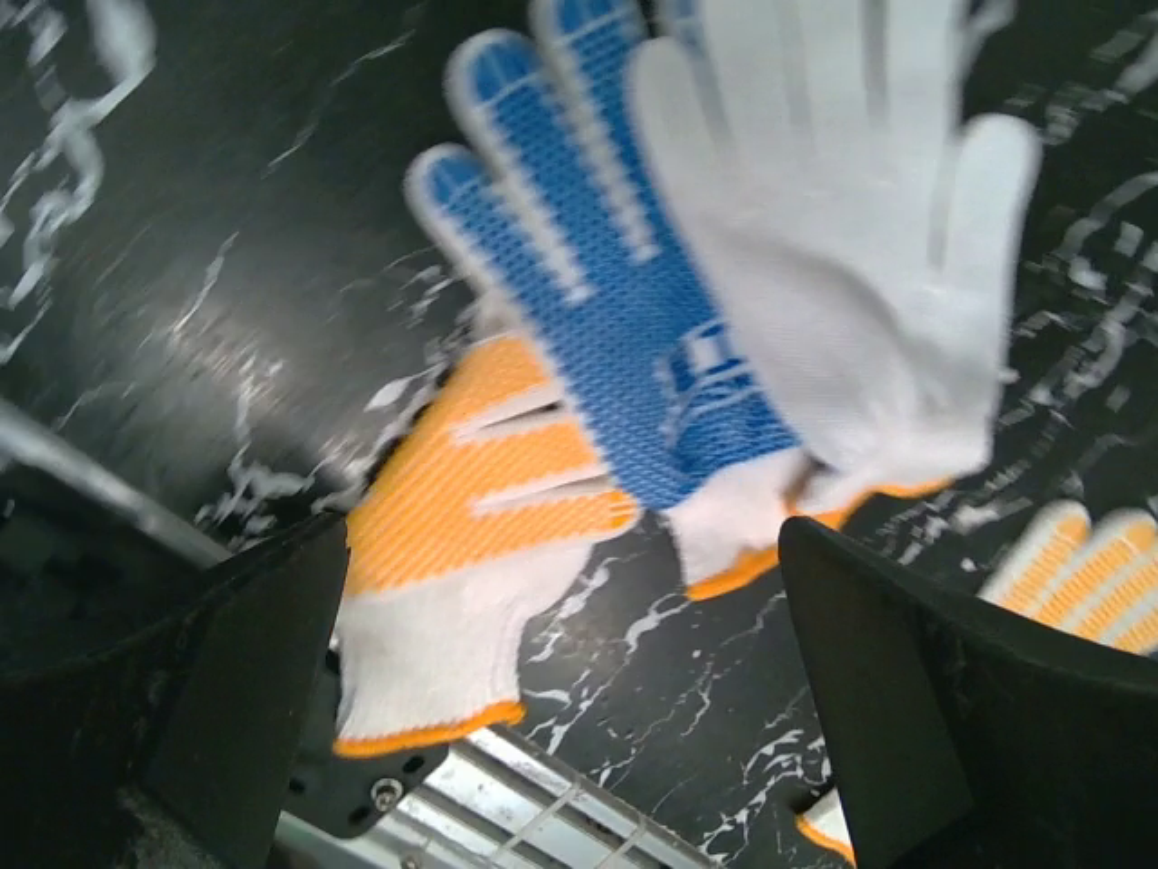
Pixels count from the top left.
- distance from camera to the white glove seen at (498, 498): 253 millimetres
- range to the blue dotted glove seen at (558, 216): 226 millimetres
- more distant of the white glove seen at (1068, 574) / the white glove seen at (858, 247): the white glove seen at (1068, 574)
